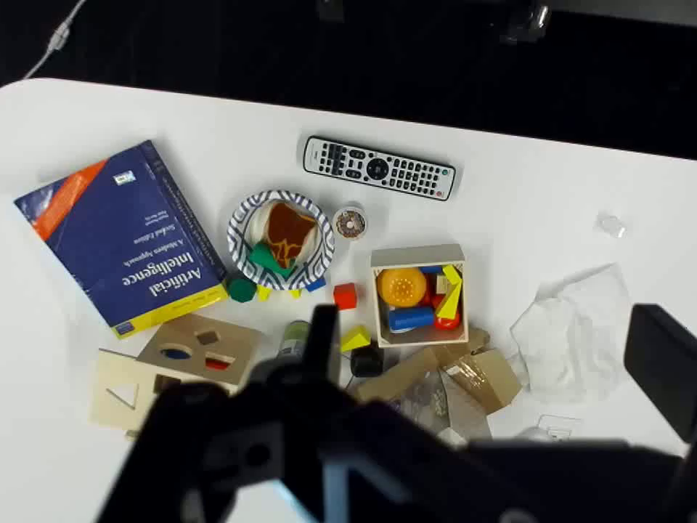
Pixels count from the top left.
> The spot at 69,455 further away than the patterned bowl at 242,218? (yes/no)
Yes
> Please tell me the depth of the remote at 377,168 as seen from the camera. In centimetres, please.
The depth is 73.6 cm.
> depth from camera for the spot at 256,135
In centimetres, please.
The depth is 73.9 cm.
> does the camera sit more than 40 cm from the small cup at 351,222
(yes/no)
Yes
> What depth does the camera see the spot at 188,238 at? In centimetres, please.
75.3 cm or so.
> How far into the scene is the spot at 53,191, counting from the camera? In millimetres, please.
735 mm or so.
